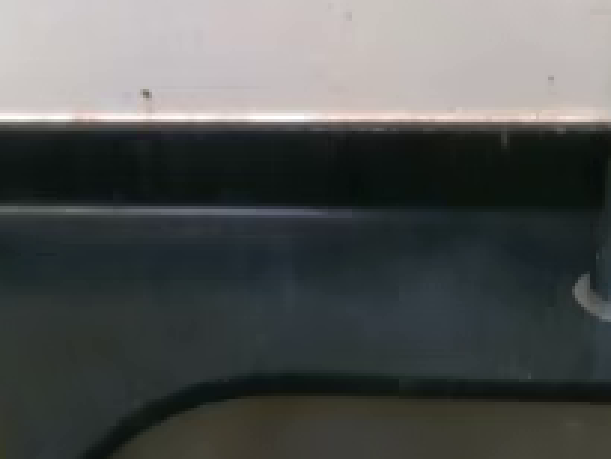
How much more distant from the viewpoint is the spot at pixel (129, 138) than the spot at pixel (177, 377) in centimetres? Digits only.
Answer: 11
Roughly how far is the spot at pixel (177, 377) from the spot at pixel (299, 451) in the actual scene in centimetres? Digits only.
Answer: 6
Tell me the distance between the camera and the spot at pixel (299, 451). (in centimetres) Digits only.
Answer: 35
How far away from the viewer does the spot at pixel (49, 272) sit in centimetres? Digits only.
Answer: 45
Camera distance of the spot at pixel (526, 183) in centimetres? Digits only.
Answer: 50
